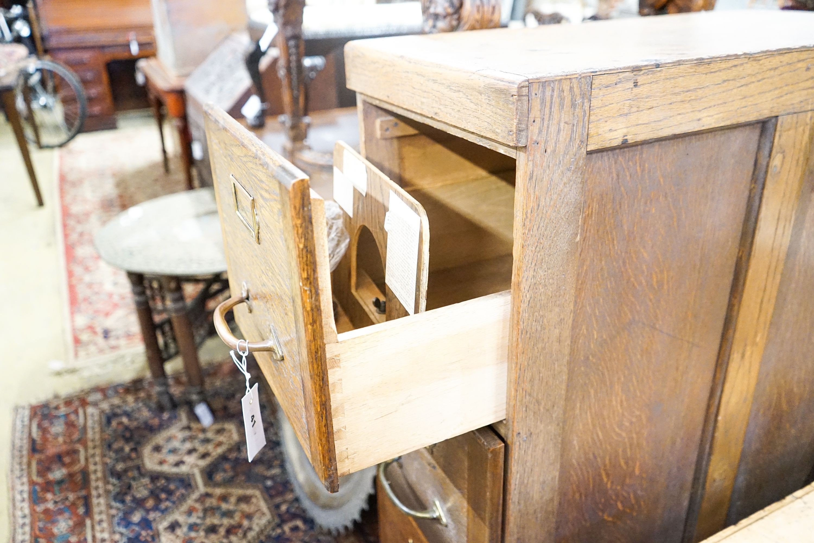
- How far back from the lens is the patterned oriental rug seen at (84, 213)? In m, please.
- approx. 3.182 metres
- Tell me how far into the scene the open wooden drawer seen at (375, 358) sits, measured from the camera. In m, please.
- approx. 0.744 metres
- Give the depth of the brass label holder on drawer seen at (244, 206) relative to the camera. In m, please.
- approx. 0.779 metres
